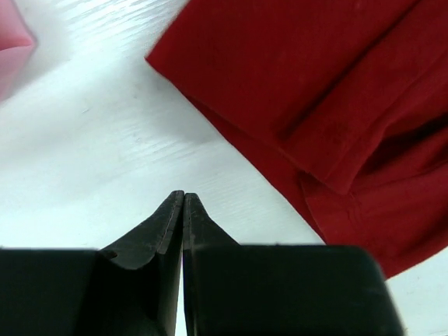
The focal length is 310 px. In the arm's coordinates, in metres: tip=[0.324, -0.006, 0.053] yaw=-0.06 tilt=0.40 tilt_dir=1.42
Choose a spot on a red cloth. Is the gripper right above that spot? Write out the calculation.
Red cloth: pixel (317, 70)
Going straight down, the gripper lands at: (184, 161)
Offset right in the picture ≈ 0.066 m
Offset up in the picture ≈ 0.056 m
Picture right, in the arm's axes = (cos(yaw), sin(yaw)) = (cos(-0.06), sin(-0.06)) = (0.998, -0.060)
Picture up, in the arm's axes = (-sin(yaw), cos(yaw)) = (0.060, 0.998)
Move = offset right · picture right + offset up · picture up = 0.066 · (0.998, -0.060) + 0.056 · (0.060, 0.998) = (0.069, 0.052) m
Goal = tip + move = (0.324, -0.006) + (0.069, 0.052) = (0.393, 0.046) m
Length of the move = √(0.069² + 0.052²) = 0.086 m
Lined up (within 0.02 m)? 0.086 ≥ 0.02, so no
